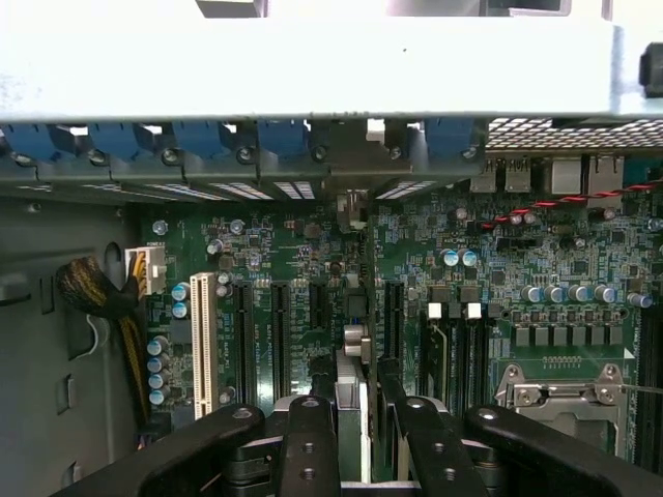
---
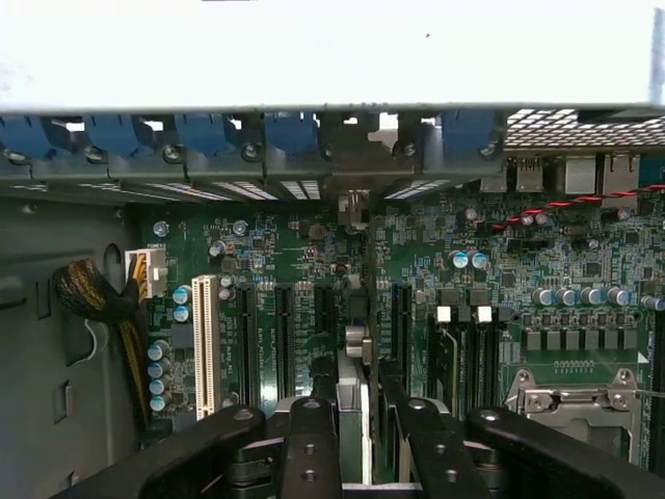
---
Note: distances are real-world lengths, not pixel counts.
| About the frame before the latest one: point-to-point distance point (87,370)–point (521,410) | 21.9 centimetres |
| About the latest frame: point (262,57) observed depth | 6.3 centimetres |
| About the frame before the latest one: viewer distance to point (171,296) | 21.9 centimetres |
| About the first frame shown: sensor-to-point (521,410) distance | 22.1 centimetres |
